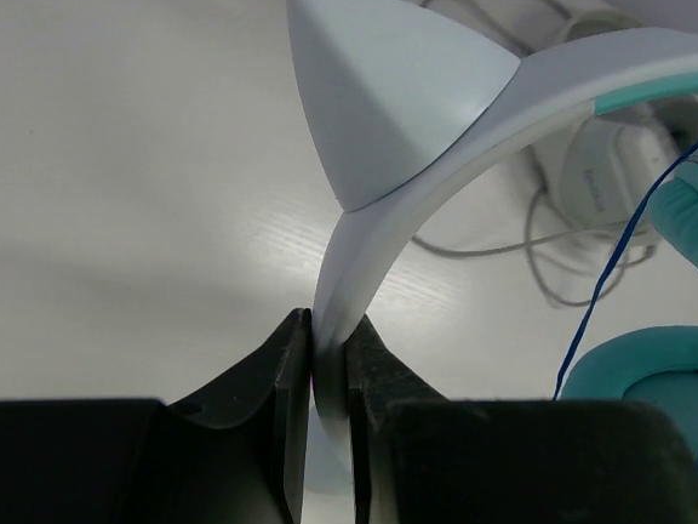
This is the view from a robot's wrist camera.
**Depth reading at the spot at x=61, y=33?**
About 0.292 m

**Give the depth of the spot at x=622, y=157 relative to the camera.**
About 0.341 m

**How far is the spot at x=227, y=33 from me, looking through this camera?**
About 0.331 m

